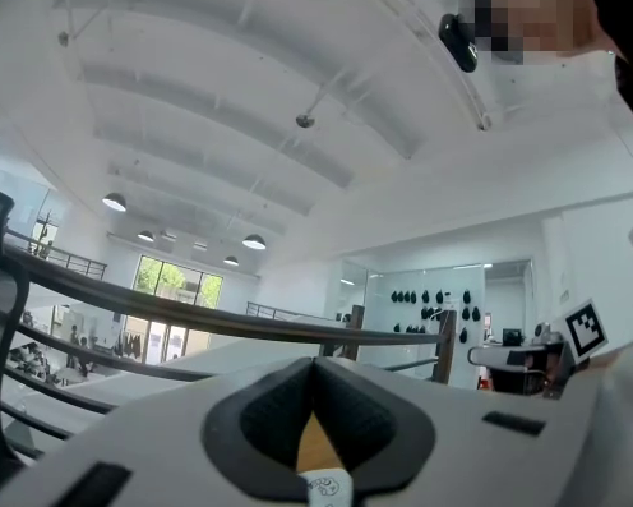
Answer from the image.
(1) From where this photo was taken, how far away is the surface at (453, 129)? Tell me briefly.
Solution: The distance from the camera to the surface at (453, 129) is 2.16 meters.
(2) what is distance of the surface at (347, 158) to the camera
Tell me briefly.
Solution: The depth of the surface at (347, 158) is 3.38 meters.
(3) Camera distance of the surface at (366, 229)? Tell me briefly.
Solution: Looking through the camera, the surface at (366, 229) is about 3.22 meters away.
